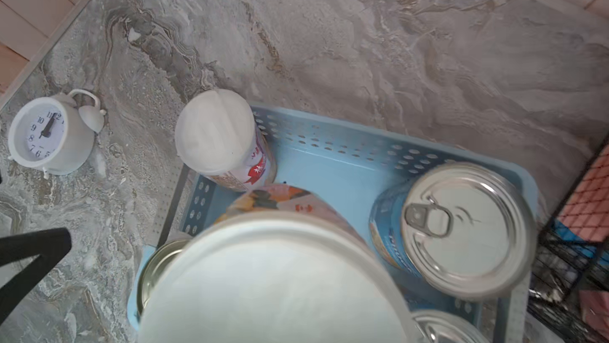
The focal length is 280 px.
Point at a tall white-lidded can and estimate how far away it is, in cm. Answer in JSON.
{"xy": [221, 145], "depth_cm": 22.3}
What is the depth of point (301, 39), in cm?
37.1
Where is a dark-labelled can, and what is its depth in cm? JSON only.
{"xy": [451, 224], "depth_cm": 19.8}
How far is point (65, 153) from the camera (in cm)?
35.1
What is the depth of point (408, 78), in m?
0.340
